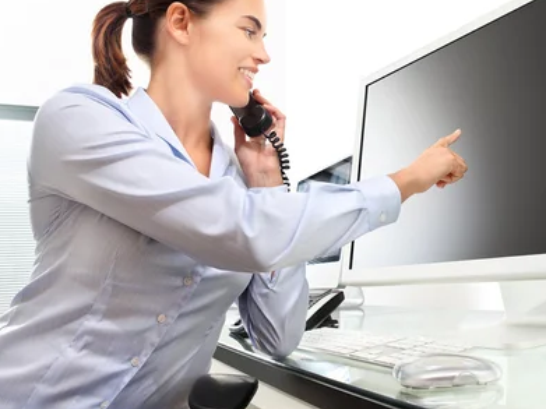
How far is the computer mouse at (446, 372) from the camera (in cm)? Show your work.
Endpoints: (394, 375), (499, 367)
Real size: about 11.6 cm
Size in the image = sqrt((499 - 394)^2 + (375 - 367)^2) = 105 px
Focal length: about 670 px
Distance = focal length * real size / size in the image = 670 * 11.6 / 105 = 74.0 cm
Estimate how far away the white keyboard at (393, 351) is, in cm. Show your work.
Endpoints: (303, 334), (466, 352)
Real size: about 24.2 cm
Size in the image = sqrt((466 - 303)^2 + (352 - 334)^2) = 164 px
Distance = focal length * real size / size in the image = 670 * 24.2 / 164 = 98.9 cm
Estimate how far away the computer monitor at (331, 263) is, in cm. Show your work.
Endpoints: (325, 167), (311, 290)
Real size: about 35.1 cm
Size in the image = sqrt((325 - 311)^2 + (290 - 167)^2) = 124 px
Distance = focal length * real size / size in the image = 670 * 35.1 / 124 = 189.7 cm
